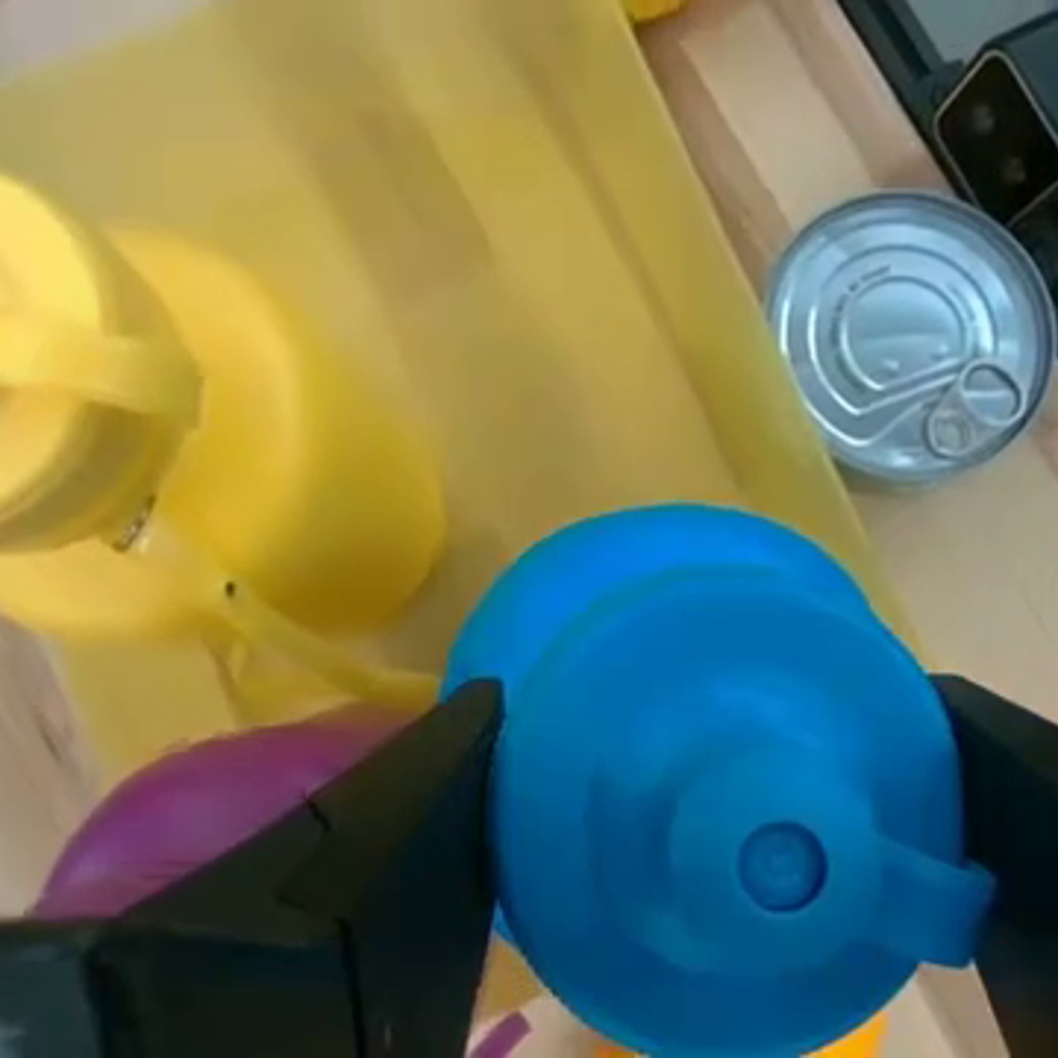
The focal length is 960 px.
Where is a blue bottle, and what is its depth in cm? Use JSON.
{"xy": [709, 780], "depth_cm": 7.7}
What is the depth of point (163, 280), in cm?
15.0
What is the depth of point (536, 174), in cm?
30.2
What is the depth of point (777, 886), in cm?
7.8
